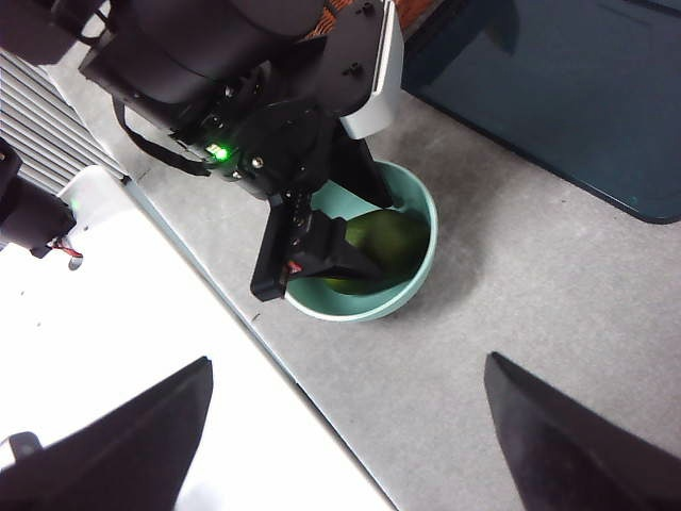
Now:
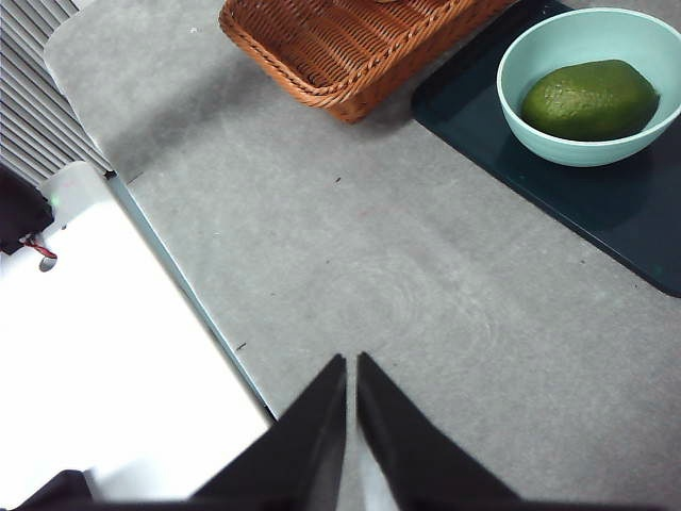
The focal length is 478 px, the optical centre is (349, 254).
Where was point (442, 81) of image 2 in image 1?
[418, 44]
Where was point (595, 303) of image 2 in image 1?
[577, 239]
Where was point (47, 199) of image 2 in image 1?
[67, 204]
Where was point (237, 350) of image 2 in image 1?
[253, 321]
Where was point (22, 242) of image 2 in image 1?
[50, 245]
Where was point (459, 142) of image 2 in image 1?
[439, 101]
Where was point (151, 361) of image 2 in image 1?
[178, 339]
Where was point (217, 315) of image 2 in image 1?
[232, 291]
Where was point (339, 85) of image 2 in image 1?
hidden
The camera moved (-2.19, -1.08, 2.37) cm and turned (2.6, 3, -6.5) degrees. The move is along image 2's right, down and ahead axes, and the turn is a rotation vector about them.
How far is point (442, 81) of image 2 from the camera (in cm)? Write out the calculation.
Match in image 1: (418, 44)
Lens distortion: small
Corrected for the turn = (418, 44) rotated by (-2.6, -3, 6.5) degrees = (413, 78)
Disparity in x = 413 - 442 = -29 px
Pixels from centre = 413 - 349 = 64 px
Depth = (focal length * move right - pixels from centre * move ahead) / disparity = (478 * (-2.19) - 64 * 2.37) / (-29) = (-1046.82 - 151.68) / (-29) = -1198.5 / (-29) = 41.3 cm
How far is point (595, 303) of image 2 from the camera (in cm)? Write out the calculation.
Match in image 1: (577, 239)
Lens distortion: small
Corrected for the turn = (577, 239) rotated by (-2.6, -3, 6.5) degrees = (546, 285)
Disparity in x = 546 - 595 = -49 px
Pixels from centre = 546 - 349 = 197 px
Depth = (focal length * move right - pixels from centre * move ahead) / disparity = (478 * (-2.19) - 197 * 2.37) / (-49) = (-1046.82 - 466.89) / (-49) = -1513.71 / (-49) = 30.9 cm
